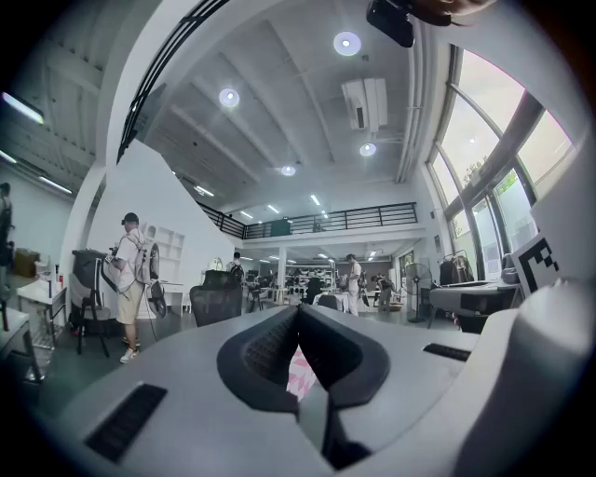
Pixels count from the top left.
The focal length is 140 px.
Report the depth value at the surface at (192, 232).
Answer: about 347cm
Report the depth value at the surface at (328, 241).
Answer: about 570cm
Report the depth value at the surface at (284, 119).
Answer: about 443cm
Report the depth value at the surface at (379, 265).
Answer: about 683cm
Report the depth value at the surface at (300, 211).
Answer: about 746cm
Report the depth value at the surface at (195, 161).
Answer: about 553cm
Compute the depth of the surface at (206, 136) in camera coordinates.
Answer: about 446cm
